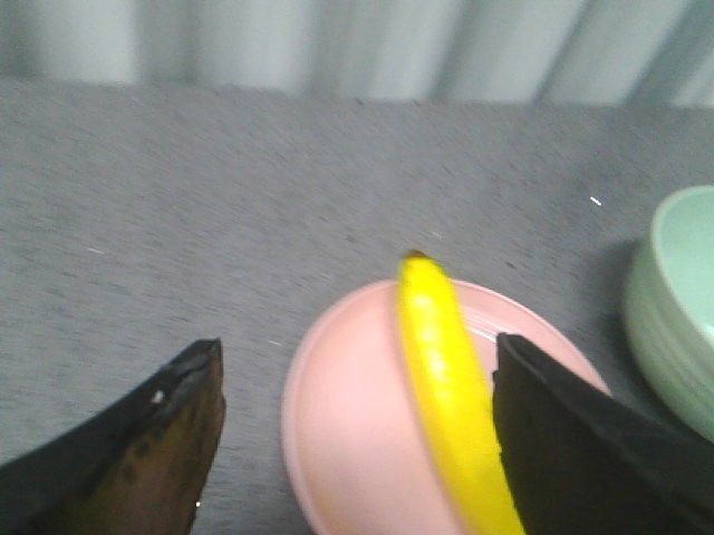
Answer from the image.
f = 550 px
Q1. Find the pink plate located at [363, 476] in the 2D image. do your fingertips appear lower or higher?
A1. In the 2D image, the fingertips appear higher than the pink plate located at [363, 476].

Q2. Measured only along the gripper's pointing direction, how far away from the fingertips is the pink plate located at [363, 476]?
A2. About 135 mm.

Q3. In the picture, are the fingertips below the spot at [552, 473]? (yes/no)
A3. No.

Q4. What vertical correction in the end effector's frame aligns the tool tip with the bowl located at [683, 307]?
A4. In the gripper's own frame, the vertical correction needed to align with the bowl located at [683, 307] is 61 mm down.

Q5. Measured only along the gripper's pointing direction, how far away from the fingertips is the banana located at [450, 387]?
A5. About 148 mm.

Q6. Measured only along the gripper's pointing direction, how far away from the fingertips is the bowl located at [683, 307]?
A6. About 163 mm.

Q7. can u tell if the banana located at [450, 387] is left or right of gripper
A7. Right, judging by the image.

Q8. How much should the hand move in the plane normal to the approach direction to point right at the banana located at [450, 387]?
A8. It's 51 mm to the right and 100 mm down.

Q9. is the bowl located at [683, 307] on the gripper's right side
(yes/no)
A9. Yes

